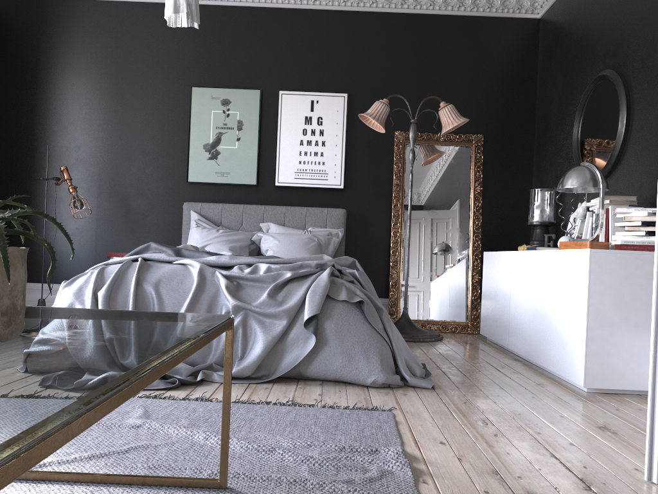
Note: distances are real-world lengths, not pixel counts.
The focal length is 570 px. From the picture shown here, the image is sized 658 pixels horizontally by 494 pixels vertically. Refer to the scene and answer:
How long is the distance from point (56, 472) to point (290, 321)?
179 cm

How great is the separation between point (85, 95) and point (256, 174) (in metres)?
2.12

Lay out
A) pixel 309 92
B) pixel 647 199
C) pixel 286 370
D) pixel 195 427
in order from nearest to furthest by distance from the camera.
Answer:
pixel 195 427 < pixel 286 370 < pixel 647 199 < pixel 309 92

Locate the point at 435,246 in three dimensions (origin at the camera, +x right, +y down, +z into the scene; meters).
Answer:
(1.17, -0.13, 6.24)

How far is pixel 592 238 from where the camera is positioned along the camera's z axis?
3725 millimetres

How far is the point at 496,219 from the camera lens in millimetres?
6369

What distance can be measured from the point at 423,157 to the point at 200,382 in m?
3.95

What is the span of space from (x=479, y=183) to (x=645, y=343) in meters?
3.16

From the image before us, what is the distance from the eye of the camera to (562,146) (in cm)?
558

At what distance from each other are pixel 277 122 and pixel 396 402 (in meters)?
4.08

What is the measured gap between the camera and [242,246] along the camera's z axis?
5745 mm

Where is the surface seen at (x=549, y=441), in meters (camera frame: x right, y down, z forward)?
(0.97, 0.80, 2.50)

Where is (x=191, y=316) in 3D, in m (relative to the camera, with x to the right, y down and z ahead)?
(-0.42, 0.18, 1.76)

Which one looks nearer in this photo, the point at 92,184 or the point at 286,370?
the point at 286,370

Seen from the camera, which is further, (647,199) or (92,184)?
(92,184)

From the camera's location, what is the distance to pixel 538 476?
2.08 meters

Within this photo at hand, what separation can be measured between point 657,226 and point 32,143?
6.36 m

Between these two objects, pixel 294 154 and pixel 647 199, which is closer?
pixel 647 199

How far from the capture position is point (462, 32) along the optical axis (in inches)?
251

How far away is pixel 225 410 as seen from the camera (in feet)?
6.00

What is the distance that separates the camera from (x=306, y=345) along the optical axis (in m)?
3.46

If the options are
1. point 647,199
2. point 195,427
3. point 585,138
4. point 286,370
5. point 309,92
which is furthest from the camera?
point 309,92

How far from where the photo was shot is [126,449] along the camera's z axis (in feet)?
7.00
